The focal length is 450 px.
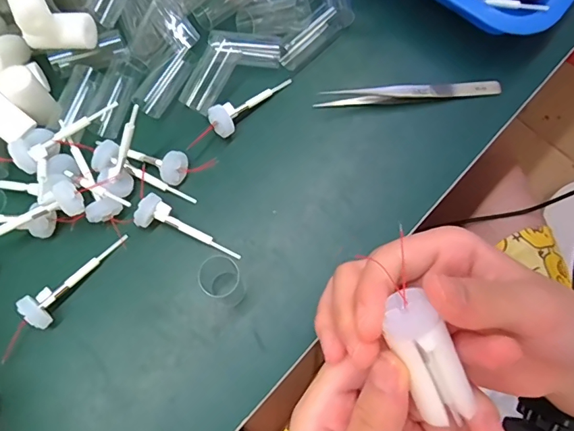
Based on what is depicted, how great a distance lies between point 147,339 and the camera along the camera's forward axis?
0.261 m

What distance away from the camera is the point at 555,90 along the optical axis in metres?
1.170

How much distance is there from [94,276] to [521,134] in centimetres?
121.9

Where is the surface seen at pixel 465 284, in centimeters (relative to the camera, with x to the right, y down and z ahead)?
(6.2, 2.4, 15.5)

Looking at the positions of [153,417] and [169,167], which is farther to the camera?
[169,167]

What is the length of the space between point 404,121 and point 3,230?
258 mm

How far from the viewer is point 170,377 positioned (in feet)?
0.837

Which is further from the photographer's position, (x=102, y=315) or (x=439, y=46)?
(x=439, y=46)

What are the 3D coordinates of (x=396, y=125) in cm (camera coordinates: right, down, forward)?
(7.5, -6.2, 30.6)

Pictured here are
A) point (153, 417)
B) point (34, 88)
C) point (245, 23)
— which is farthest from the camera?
point (245, 23)

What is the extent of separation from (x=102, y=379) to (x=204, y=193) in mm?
124

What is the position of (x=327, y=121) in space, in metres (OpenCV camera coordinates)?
(0.028, -0.063, 0.302)

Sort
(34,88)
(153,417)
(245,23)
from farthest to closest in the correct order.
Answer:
(245,23) > (34,88) > (153,417)

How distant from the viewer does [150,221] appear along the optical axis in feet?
0.884

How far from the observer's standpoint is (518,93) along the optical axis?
315mm

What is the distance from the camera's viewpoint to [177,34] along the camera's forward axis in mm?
307

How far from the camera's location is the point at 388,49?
33.3cm

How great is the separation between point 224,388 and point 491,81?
0.879ft

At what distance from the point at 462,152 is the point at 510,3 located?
0.346 ft

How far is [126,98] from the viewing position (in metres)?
0.302

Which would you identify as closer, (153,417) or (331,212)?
(153,417)

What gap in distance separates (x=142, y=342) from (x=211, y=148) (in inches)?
5.06

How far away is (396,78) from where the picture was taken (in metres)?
0.329
